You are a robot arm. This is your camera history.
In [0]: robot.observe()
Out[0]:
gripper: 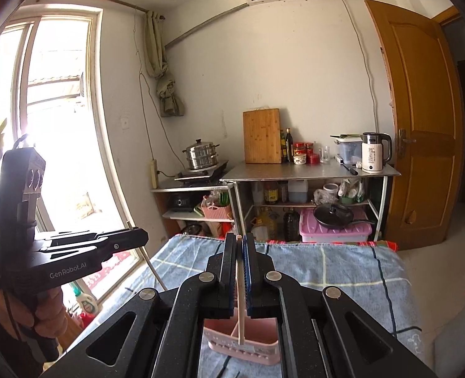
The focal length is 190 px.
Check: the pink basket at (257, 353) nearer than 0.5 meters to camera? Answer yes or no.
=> Yes.
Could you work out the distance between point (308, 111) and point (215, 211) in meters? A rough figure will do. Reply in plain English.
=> Somewhere around 1.1 meters.
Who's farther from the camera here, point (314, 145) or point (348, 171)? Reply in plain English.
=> That's point (314, 145).
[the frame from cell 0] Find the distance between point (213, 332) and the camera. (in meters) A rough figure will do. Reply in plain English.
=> Close to 0.2 meters.
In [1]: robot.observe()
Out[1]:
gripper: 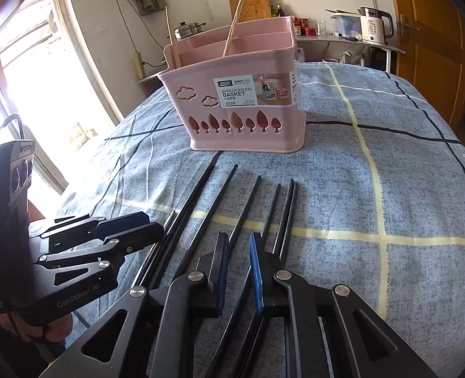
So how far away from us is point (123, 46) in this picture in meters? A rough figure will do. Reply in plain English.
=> About 0.9 meters.
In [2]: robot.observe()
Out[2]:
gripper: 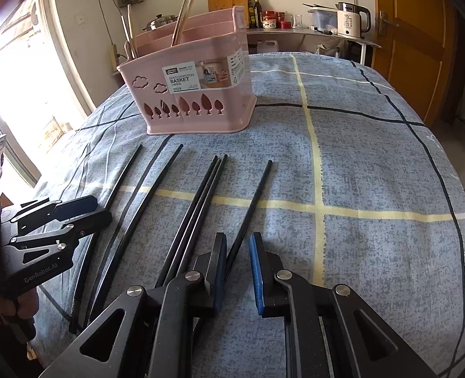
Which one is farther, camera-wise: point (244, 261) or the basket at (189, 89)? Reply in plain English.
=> The basket at (189, 89) is the farther one.
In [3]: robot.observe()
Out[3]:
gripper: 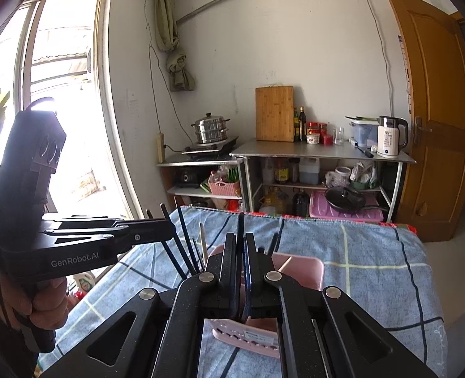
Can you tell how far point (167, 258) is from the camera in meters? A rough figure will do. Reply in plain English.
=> Approximately 0.4 meters.
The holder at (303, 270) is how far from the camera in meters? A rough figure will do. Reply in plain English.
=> 0.2 meters, roughly.
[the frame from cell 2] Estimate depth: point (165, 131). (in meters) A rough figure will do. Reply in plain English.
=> I'd estimate 0.2 meters.
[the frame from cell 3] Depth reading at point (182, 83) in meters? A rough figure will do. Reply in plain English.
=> It's about 1.5 meters away.
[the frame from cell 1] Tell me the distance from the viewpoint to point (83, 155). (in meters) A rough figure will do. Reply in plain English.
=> Roughly 2.5 meters from the viewpoint.
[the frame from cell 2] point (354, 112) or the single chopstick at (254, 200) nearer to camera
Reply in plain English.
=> Closer: the single chopstick at (254, 200)
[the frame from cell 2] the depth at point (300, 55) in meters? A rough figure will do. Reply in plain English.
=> I'd say 0.4 meters.
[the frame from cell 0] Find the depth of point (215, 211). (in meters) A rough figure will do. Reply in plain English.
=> 1.4 meters from the camera.
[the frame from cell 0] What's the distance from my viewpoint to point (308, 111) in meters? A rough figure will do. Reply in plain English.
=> Maybe 1.3 meters.
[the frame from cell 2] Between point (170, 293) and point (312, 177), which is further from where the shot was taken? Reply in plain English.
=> Point (312, 177) is farther.
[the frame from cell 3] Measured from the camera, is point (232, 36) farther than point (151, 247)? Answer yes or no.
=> Yes.
